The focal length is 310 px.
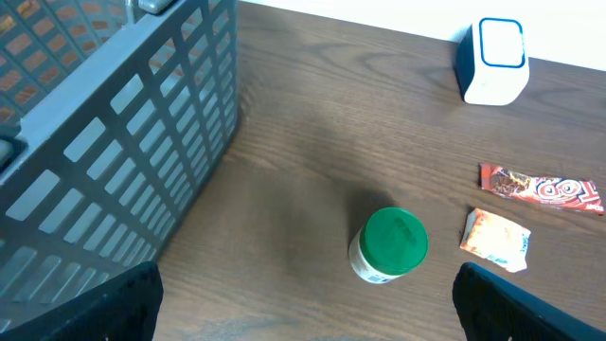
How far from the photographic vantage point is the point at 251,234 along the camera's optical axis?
15.25 inches

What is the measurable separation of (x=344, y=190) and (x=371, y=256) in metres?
0.132

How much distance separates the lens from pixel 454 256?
0.391m

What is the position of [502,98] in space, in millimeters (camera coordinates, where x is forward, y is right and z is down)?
(500, 322, -118)

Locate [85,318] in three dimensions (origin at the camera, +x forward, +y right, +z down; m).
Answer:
(0.068, -0.049, 0.033)

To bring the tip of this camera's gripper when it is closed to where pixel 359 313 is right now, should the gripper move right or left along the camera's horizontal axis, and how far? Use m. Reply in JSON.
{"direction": "right", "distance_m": 0.063}

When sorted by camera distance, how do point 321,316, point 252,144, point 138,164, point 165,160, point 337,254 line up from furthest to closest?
1. point 252,144
2. point 337,254
3. point 321,316
4. point 165,160
5. point 138,164

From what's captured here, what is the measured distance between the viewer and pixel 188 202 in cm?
35.9

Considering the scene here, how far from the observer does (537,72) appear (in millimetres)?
564

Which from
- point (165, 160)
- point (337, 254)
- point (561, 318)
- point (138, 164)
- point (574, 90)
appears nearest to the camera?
point (561, 318)

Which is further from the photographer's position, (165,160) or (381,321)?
(381,321)

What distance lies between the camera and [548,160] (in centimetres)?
47.3

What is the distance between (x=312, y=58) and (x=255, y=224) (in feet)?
1.023

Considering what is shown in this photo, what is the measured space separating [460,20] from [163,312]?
2.124 feet

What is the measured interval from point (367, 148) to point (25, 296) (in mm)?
395

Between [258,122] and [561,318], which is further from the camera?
[258,122]

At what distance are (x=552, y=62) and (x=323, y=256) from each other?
58.1cm

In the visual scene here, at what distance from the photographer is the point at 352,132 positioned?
1.544ft

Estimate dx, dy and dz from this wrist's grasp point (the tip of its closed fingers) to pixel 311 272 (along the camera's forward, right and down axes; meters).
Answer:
(0.276, 0.008, 0.089)

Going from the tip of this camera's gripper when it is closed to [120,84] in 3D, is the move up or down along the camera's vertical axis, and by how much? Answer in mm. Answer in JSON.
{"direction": "up", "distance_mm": 81}

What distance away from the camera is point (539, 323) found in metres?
0.061

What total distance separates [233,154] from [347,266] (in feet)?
0.709

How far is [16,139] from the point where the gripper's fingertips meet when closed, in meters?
0.138

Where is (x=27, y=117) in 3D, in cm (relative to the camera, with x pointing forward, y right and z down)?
(13.9, -12.7, -2.4)

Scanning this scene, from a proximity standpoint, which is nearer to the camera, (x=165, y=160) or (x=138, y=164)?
(x=138, y=164)

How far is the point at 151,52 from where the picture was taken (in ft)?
0.599

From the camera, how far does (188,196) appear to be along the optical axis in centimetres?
35.0
